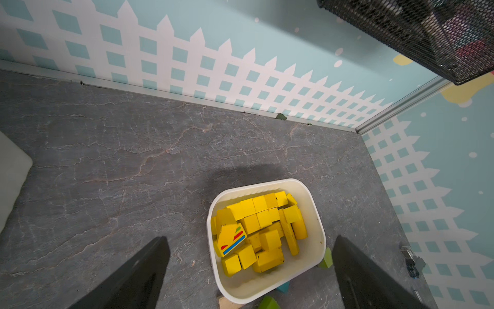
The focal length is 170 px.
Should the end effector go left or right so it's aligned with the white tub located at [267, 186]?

Right, judging by the image.

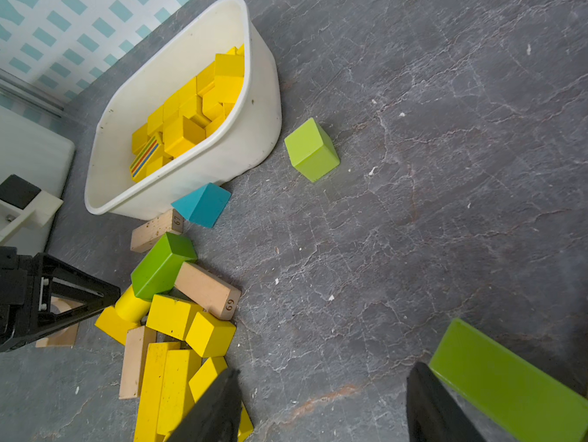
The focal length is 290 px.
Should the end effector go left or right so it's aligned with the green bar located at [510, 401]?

Right, judging by the image.

